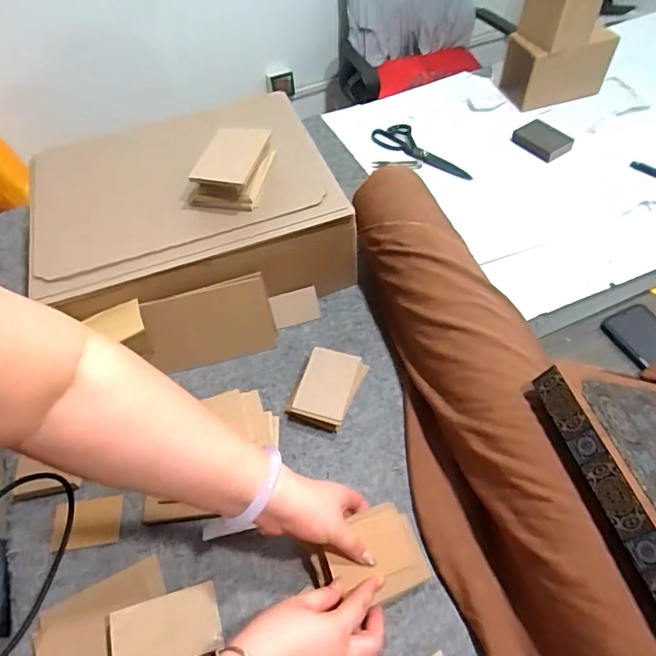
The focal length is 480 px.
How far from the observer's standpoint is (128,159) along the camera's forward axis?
728mm

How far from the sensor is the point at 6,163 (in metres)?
1.254

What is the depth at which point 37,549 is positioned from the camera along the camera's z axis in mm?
592

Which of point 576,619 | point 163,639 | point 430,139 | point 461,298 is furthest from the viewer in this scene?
point 430,139

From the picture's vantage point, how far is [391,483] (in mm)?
610

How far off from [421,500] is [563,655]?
204 millimetres

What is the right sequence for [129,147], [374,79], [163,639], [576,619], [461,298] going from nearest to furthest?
[576,619] < [163,639] < [461,298] < [129,147] < [374,79]

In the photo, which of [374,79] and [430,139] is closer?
[430,139]

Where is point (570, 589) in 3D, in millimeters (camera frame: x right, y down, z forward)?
(220, 237, 433)

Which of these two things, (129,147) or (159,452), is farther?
(129,147)

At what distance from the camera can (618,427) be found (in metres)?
0.472

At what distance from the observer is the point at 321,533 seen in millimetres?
476

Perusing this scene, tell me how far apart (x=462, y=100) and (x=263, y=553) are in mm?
1022

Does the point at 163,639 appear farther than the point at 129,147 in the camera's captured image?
No

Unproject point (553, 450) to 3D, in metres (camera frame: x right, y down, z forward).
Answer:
(0.230, 0.124, 0.485)

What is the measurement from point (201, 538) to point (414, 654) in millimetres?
272

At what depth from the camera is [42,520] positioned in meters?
0.614

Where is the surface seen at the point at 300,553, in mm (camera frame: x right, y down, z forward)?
(-32, 267, 564)

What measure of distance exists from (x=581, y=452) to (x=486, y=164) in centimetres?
69.3

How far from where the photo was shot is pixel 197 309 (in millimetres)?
637

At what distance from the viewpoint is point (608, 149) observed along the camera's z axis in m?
0.972

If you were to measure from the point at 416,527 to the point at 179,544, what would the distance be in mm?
288

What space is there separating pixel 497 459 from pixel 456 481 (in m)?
0.111
